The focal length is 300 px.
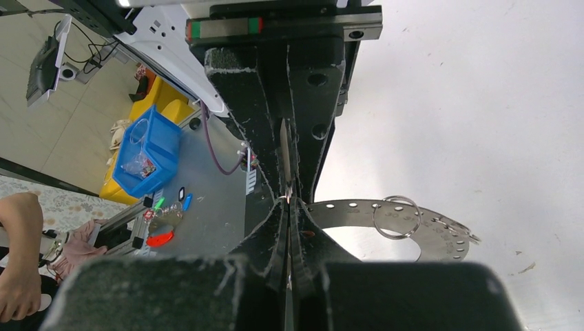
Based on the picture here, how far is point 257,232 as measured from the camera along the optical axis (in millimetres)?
97

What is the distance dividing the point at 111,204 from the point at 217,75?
2.826m

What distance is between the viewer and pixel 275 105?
0.141m

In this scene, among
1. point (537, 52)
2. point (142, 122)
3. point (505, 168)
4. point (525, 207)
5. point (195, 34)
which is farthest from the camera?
point (142, 122)

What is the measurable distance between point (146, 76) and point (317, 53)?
11.889 ft

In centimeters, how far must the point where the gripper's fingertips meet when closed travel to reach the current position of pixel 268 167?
2.5

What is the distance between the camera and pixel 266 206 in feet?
1.840

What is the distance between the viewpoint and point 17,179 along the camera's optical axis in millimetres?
2070

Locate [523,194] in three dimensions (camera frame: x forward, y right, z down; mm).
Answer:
(324, 254, 28)

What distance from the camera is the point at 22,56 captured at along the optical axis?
2358mm

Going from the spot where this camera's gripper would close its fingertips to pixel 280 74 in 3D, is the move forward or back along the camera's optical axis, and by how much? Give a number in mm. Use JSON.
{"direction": "back", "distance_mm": 22}

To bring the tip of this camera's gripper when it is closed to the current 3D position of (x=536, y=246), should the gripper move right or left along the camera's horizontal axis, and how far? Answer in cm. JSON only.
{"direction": "right", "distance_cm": 24.7}

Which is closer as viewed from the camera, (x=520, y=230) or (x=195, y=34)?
(x=195, y=34)

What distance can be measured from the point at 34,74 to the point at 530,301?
3.267ft

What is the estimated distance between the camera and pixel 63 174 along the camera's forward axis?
7.655ft

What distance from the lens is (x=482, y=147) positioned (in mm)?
374

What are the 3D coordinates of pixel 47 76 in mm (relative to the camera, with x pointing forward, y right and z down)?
(661, -549, -205)

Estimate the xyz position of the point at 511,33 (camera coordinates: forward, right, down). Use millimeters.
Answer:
(424, 316, -194)

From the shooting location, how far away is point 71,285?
0.104ft

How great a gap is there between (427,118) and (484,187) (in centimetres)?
13.7

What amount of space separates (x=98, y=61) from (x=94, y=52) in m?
0.025

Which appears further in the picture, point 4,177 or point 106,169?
point 106,169

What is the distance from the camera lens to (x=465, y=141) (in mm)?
391

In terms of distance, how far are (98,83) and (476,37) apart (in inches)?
129.92

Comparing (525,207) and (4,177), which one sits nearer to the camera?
(525,207)

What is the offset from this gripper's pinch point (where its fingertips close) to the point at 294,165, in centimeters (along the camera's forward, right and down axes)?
(1.2, 0.2, -1.9)

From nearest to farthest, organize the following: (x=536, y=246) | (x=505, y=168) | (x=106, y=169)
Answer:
(x=536, y=246) < (x=505, y=168) < (x=106, y=169)
